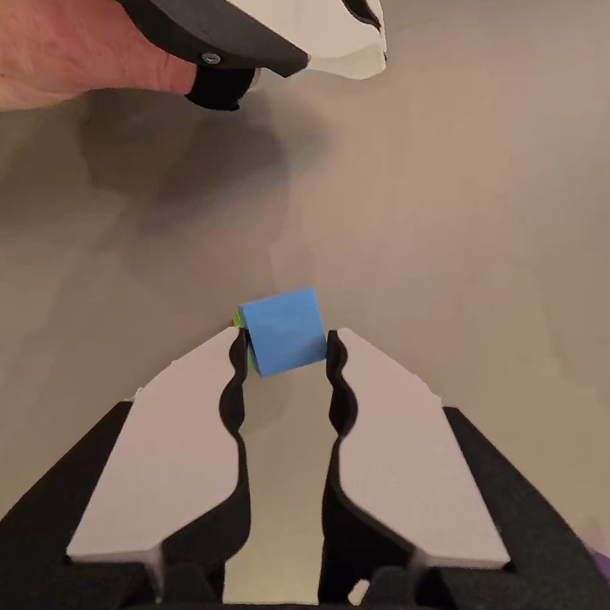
Are the camera and the blue cube at (282, 332) separated by more than 5.6 centimetres?

yes

Camera distance of the surface at (491, 544)?

6.0 centimetres

what is distance of the surface at (413, 573) to the camera

5.7 centimetres

Between the blue cube at (282, 332) and the surface at (524, 526), what's the distance?

8.6 centimetres

Could you estimate how far the surface at (168, 72) is from the camera?

15.2 centimetres

How far off is the surface at (79, 564) from whoever took this picture?

5.4 centimetres

